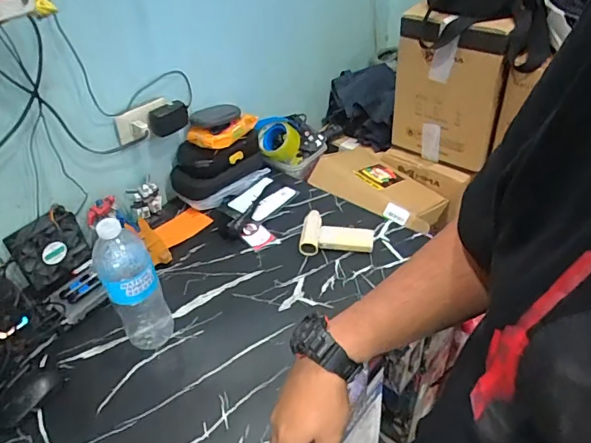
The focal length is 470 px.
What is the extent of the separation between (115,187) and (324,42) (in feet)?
2.84

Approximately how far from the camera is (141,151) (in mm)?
1008

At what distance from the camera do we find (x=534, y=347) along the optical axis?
0.854 ft

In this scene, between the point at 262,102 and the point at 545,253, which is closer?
the point at 545,253

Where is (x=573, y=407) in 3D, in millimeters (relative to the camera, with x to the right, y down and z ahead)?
(137, 92, 238)

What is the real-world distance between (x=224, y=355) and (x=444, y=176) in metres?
0.72

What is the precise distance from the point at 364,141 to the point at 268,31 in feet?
1.37

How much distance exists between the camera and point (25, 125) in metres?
0.75

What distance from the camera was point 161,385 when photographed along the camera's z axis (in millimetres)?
737

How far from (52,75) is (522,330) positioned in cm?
78.9

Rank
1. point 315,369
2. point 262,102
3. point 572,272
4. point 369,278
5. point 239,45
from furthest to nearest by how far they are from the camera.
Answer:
point 262,102 > point 239,45 > point 369,278 > point 315,369 > point 572,272

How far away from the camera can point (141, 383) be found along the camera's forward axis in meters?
0.74

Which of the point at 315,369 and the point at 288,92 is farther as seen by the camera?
the point at 288,92

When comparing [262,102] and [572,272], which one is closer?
[572,272]

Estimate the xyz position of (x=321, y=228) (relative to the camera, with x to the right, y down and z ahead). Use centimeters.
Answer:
(5.1, 1.4, 95.0)

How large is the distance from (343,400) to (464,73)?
0.81m

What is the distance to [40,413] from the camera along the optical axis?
0.70 m

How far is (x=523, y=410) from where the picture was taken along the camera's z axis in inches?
10.82

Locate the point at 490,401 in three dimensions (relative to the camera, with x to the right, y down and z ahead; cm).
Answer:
(12.5, 11.5, 30.8)

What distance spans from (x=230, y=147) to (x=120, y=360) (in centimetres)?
49.5

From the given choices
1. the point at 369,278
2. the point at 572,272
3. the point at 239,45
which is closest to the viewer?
the point at 572,272

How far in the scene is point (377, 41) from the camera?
62.83 inches

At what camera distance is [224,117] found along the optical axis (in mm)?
1039
